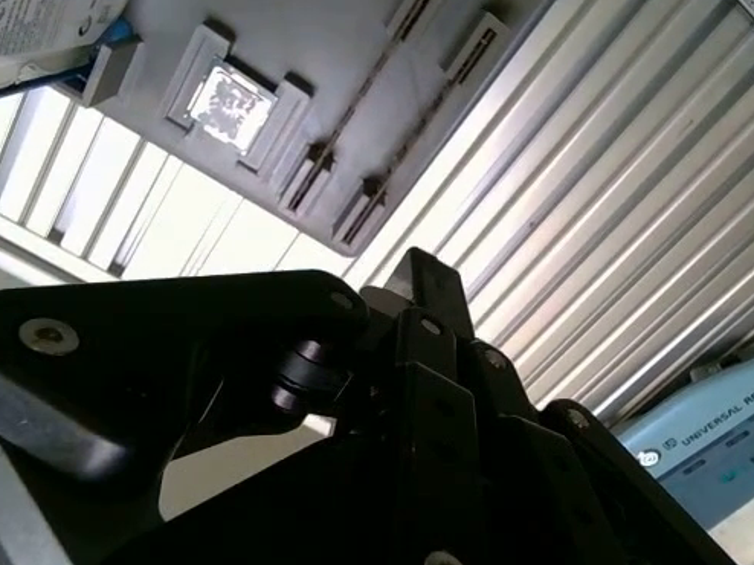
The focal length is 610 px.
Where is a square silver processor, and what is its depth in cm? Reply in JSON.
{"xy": [229, 106], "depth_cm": 31.6}
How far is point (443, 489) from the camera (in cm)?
7.6
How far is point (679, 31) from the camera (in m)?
0.317
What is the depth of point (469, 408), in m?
0.096
